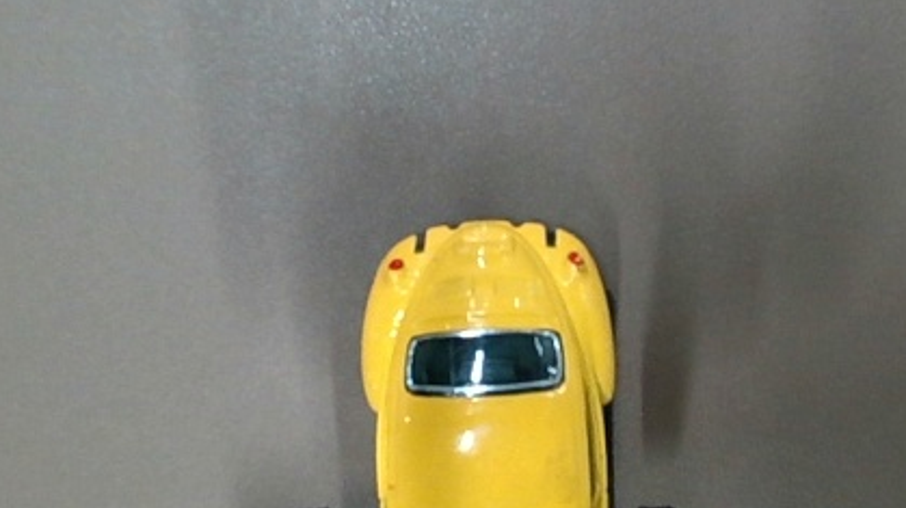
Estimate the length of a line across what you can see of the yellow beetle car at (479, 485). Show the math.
Actual span ≈ 4.1 cm
Endpoints: (380, 488), (609, 482)
Span in the image = √((609 - 380)² + (488 - 482)²) = 229 px
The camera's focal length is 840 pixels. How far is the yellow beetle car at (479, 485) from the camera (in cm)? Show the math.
Depth = focal length · actual span / span in the image = 840 · 4.1 / 229 = 15.0 cm
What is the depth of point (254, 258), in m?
0.172
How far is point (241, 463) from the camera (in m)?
0.178
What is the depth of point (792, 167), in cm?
17.1
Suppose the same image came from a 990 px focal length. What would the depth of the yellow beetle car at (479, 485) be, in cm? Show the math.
Depth = focal length · actual span / span in the image = 990 · 4.1 / 229 = 17.7 cm
